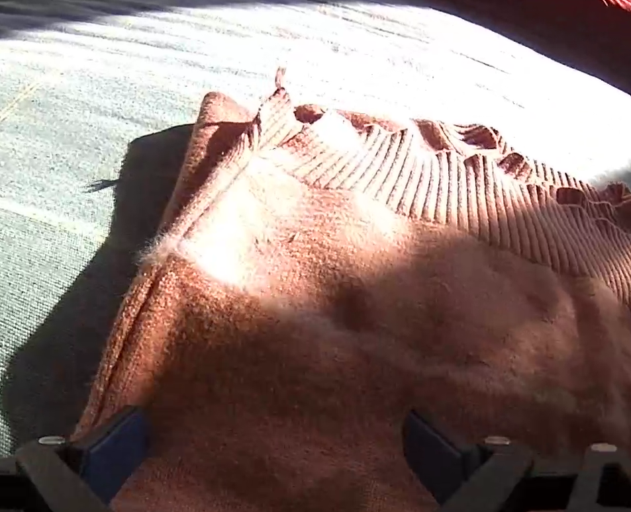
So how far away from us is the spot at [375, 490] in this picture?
Relative to the camera, the spot at [375, 490] sits at a depth of 6.0 in.
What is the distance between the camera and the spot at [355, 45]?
The range from the camera to the spot at [355, 45] is 17.5 in.
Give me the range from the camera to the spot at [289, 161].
The range from the camera to the spot at [289, 161] is 9.7 in.
